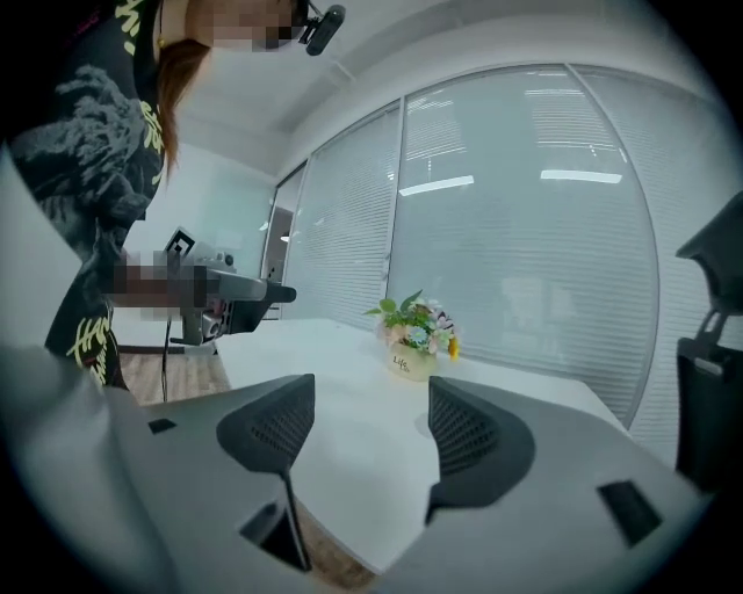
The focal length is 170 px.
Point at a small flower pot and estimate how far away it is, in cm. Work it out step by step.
Pixel: (416, 366)
Opposite edges: (387, 356), (435, 371)
Apparent size = √((435 − 387)² + (371 − 356)²) = 50 px
Physical size ≈ 11.9 cm
Distance from the camera = focal length × physical size / apparent size = 170 × 11.9 / 50 = 40.5 cm
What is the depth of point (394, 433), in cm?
20.3
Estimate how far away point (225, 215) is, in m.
1.60
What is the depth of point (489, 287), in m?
0.53
